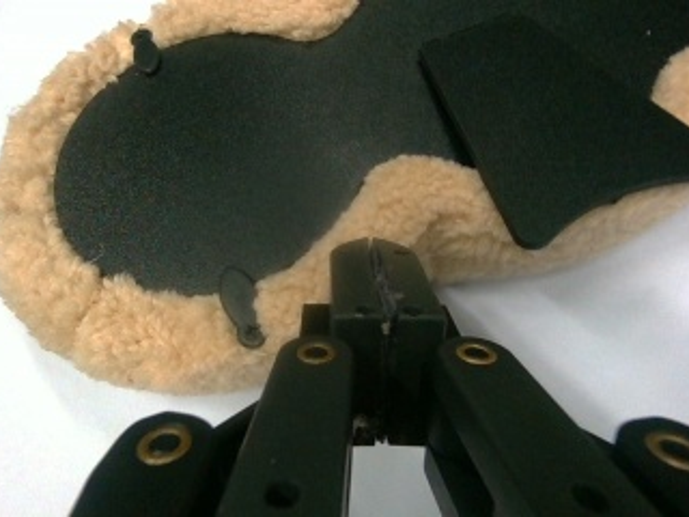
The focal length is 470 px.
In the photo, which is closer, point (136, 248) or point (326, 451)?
point (326, 451)

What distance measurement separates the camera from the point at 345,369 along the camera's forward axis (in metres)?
0.07

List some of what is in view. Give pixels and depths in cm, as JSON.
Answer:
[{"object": "black backing", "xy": [222, 162], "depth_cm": 15.4}]

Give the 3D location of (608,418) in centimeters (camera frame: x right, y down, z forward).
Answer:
(7.7, 4.7, 14.0)

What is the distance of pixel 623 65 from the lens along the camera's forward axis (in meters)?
0.15

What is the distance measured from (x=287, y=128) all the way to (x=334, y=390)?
4.50 inches

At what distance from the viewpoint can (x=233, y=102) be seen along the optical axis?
0.16m

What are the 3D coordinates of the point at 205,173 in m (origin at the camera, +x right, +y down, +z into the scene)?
(-0.046, -0.028, 0.153)

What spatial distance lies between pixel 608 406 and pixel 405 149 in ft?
0.32

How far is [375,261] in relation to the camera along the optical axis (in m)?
0.10

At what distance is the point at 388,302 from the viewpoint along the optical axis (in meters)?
0.08

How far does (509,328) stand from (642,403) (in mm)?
42

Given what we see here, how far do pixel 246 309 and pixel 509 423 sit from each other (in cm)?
7.7

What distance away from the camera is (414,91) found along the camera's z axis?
0.519 ft

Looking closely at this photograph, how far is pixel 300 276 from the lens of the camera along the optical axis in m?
0.12

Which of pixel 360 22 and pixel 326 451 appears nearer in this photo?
pixel 326 451

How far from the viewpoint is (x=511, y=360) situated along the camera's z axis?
7.1 centimetres

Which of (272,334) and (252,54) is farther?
(252,54)
